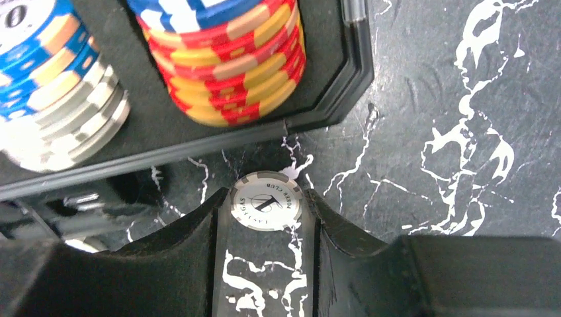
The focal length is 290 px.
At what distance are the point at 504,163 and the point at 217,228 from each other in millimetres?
159

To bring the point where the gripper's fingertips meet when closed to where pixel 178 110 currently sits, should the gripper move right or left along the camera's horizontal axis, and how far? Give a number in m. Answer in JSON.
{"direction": "left", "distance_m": 0.021}

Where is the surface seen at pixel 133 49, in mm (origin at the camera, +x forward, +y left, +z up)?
(72, 37, 28)

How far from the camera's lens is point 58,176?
9.1cm

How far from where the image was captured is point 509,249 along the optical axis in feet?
0.11

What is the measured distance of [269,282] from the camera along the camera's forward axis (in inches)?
8.25

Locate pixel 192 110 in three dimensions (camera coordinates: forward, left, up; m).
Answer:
(0.074, 0.023, 0.013)

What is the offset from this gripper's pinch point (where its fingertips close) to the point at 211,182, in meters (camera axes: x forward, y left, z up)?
(0.010, 0.031, 0.006)

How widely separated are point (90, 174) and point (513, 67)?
0.582ft

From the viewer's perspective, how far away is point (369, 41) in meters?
0.07

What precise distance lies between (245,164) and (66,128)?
0.09m

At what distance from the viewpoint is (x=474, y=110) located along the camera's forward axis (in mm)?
140

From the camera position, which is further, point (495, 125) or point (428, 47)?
point (495, 125)

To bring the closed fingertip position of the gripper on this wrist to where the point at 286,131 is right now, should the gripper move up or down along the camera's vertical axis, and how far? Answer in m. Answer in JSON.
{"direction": "up", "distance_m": 0.026}

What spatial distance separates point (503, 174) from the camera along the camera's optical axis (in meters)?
0.16

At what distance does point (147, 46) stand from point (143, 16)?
0.01 meters

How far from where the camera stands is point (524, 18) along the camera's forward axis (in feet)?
0.39

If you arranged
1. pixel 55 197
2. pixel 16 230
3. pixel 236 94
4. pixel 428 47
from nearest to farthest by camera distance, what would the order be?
pixel 236 94, pixel 55 197, pixel 428 47, pixel 16 230

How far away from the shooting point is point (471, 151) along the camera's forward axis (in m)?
0.15

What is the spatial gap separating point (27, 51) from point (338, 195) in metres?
0.14

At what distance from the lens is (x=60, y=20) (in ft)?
0.21

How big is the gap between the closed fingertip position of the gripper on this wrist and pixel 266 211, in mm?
11

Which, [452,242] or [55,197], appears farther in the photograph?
[55,197]

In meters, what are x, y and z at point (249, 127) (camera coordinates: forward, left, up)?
(0.085, 0.009, 0.010)

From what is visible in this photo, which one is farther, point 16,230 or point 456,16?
point 16,230

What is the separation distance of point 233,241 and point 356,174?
0.09m

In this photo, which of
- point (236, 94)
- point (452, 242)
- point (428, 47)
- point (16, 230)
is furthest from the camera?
point (16, 230)
